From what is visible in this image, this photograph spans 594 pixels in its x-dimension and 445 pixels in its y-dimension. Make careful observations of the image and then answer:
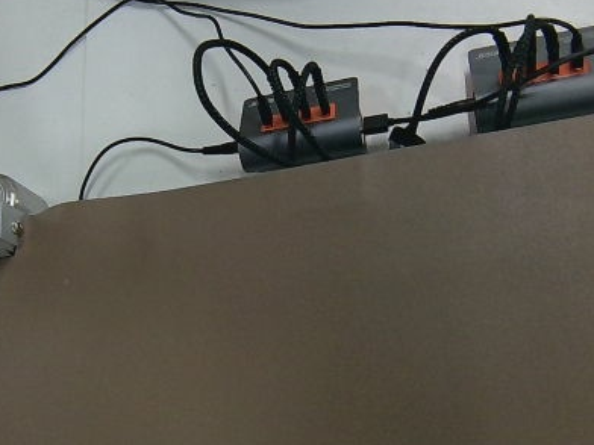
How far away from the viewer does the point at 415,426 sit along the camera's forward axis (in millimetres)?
368

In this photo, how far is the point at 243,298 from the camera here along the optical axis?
0.415 metres

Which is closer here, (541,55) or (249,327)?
(249,327)

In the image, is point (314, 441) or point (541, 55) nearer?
point (314, 441)

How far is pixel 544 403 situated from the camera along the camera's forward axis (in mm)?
357

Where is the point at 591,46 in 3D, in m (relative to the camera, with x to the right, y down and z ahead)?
(0.201, -0.120, 0.499)

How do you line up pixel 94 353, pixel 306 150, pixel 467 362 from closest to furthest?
pixel 467 362 < pixel 94 353 < pixel 306 150

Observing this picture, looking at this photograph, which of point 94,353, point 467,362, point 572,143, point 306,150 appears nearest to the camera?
point 467,362

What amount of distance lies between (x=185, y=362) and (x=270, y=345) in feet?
0.174

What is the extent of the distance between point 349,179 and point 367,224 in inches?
1.24

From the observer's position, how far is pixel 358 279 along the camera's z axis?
1.322 ft

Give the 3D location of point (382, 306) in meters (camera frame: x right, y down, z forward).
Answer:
(0.048, 0.047, 0.394)

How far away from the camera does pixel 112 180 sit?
59.5cm

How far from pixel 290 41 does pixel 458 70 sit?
0.466 ft

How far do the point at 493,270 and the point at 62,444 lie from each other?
273mm

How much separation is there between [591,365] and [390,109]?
26.4 centimetres

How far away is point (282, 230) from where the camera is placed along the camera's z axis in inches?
16.70

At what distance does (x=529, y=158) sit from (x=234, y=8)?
32.7 cm

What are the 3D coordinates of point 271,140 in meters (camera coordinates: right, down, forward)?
(-0.019, -0.062, 0.529)

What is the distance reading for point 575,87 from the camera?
0.487m

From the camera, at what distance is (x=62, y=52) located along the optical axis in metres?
0.658

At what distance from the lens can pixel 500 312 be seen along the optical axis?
1.240 feet

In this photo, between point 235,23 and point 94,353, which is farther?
point 235,23
